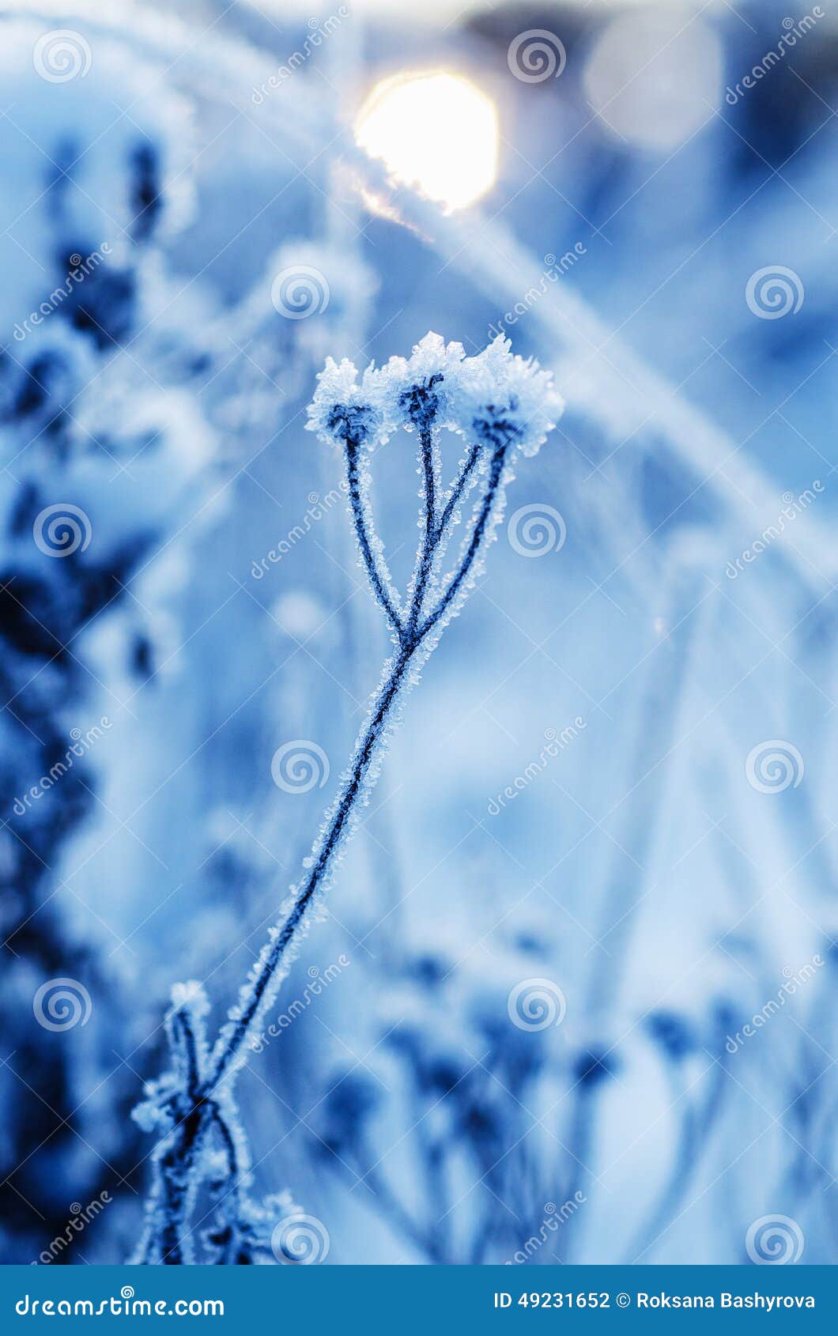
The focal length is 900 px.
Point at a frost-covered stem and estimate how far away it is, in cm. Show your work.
Location: (360, 762)
Edges: (210, 1088), (504, 435)
Size in the image = √((504 − 210)² + (1088 − 435)²) = 716 px
Real size ≈ 8.3 cm
Distance = focal length × real size ÷ size in the image = 900 × 8.3 ÷ 716 = 10.4 cm
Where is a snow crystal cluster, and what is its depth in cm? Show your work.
Location: (440, 397)
Edges: (315, 397), (557, 397)
Size in the image = 557 − 315 = 242 px
Real size ≈ 2.9 cm
Distance = focal length × real size ÷ size in the image = 900 × 2.9 ÷ 242 = 10.8 cm
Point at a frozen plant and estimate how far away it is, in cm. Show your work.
Location: (419, 621)
Edges: (171, 1262), (499, 341)
Size in the image = √((499 − 171)² + (1262 − 341)²) = 978 px
Real size ≈ 11.7 cm
Distance = focal length × real size ÷ size in the image = 900 × 11.7 ÷ 978 = 10.8 cm
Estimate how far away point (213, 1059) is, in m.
0.110
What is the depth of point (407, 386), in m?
0.107
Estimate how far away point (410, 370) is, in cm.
10.6
